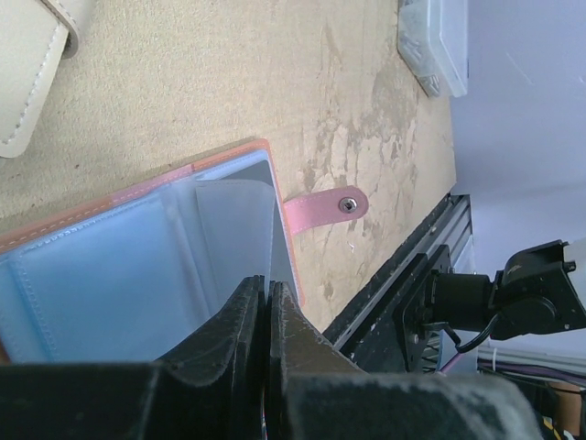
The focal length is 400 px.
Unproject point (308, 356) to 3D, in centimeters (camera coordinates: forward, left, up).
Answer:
(7.8, -0.3, -2.7)

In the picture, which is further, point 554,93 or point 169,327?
point 554,93

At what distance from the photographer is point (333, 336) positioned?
0.288 metres

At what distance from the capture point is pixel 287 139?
0.242 metres

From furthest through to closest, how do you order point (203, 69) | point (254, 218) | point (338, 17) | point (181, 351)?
point (338, 17) → point (203, 69) → point (254, 218) → point (181, 351)

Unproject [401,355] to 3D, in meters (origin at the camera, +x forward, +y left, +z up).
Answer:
(0.389, -0.107, -0.133)

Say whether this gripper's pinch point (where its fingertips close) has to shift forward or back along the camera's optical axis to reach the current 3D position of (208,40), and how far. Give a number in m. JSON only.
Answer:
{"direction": "forward", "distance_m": 0.040}

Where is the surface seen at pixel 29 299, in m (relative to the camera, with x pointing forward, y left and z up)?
(0.116, 0.079, -0.024)

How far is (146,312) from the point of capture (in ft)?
0.490

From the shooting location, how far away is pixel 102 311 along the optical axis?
134 mm

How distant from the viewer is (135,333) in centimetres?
14.6

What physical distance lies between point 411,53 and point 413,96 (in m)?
0.053

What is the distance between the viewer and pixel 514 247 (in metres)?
0.674

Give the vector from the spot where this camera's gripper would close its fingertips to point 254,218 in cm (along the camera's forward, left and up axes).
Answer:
(0.4, 0.6, 2.6)

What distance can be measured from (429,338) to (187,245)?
356 millimetres

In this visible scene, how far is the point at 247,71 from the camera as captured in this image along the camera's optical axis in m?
0.212

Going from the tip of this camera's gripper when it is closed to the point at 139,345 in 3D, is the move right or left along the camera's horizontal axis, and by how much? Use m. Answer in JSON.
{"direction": "left", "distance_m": 0.049}

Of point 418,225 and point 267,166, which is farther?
point 418,225

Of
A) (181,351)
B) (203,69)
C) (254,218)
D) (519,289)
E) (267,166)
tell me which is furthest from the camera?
(519,289)

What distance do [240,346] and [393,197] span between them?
1.105 feet

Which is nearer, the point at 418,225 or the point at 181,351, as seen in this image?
the point at 181,351

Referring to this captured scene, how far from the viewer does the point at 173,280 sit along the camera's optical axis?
159mm

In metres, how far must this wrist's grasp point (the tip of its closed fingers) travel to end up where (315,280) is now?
0.123

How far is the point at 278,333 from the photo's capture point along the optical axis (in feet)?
0.297

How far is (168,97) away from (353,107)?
0.190 metres

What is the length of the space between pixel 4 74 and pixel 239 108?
0.402ft

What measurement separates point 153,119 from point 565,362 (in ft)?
2.485
